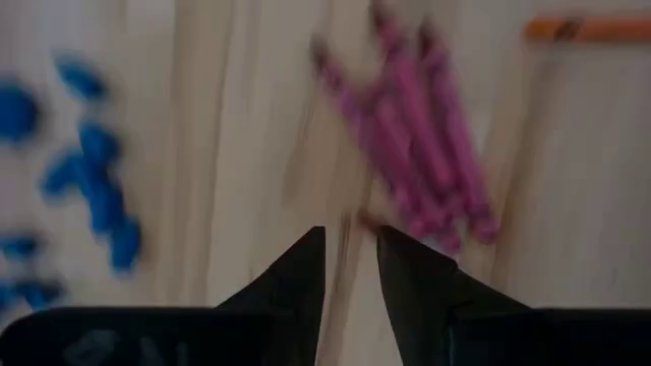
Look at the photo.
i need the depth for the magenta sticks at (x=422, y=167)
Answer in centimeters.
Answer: 13 centimeters.
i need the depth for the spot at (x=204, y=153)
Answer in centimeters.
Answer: 14 centimeters.
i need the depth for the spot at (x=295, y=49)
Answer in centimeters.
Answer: 13 centimeters.
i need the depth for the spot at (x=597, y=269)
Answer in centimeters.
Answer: 13 centimeters.
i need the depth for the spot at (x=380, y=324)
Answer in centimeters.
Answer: 14 centimeters.
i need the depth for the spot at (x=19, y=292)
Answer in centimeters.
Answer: 16 centimeters.
